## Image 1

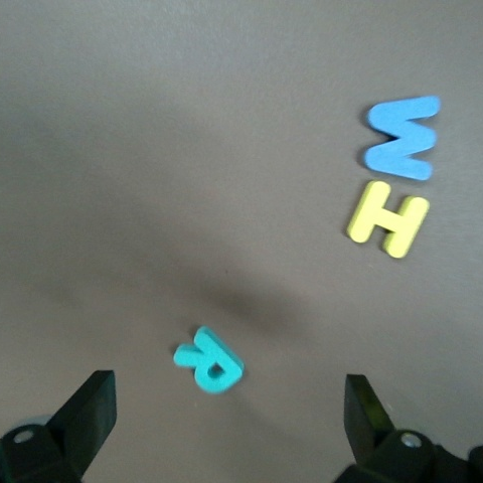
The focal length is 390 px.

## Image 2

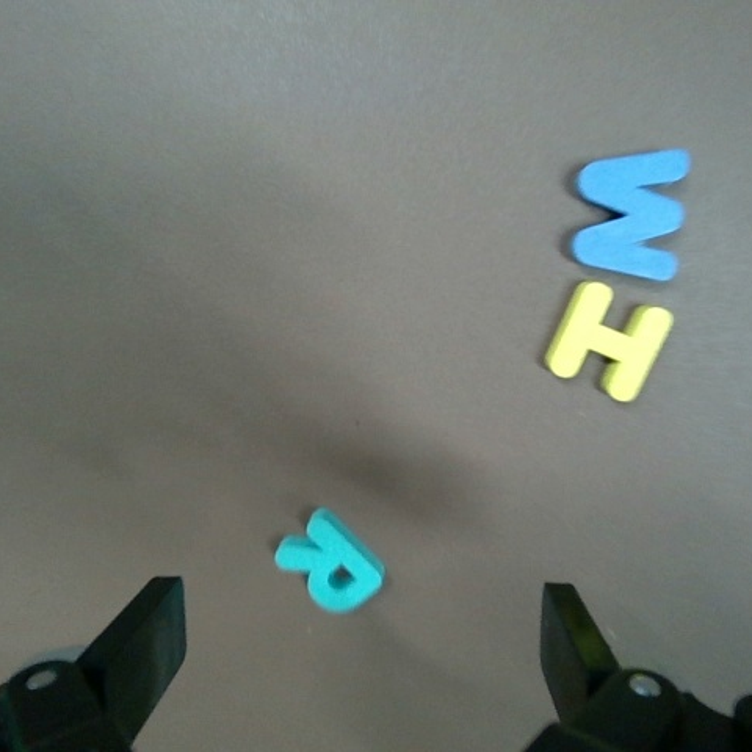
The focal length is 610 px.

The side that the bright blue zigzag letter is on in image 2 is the right.
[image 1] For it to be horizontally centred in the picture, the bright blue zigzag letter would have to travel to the left.
